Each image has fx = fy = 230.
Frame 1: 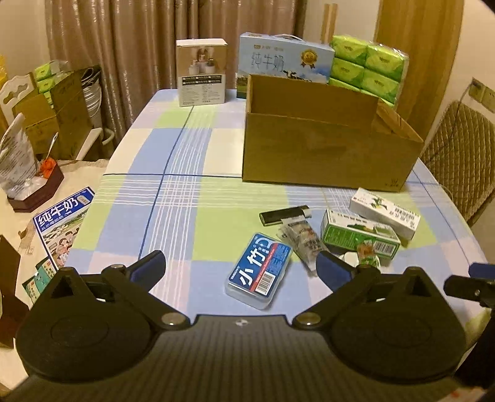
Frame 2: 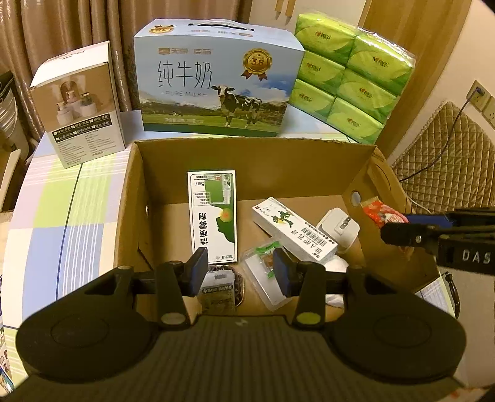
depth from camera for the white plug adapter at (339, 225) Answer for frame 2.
31.9 cm
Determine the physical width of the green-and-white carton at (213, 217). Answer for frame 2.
5.4 cm
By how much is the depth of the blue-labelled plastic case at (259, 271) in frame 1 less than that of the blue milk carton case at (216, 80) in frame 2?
9.8 cm
